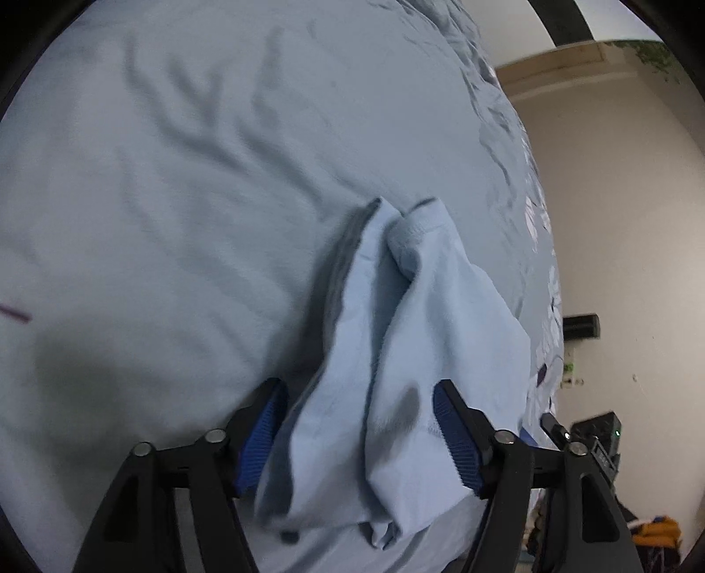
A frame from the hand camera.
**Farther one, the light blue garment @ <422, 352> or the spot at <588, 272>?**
spot at <588, 272>

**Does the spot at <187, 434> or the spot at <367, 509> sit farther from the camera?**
spot at <367, 509>

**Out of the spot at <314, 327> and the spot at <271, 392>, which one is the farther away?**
spot at <314, 327>

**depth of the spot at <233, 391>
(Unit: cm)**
9.5

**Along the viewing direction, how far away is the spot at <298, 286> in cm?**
11.6

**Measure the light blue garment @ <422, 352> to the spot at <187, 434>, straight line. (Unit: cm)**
11.7

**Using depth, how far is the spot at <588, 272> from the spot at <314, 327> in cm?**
205.7

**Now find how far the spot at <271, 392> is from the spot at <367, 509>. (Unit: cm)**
7.8

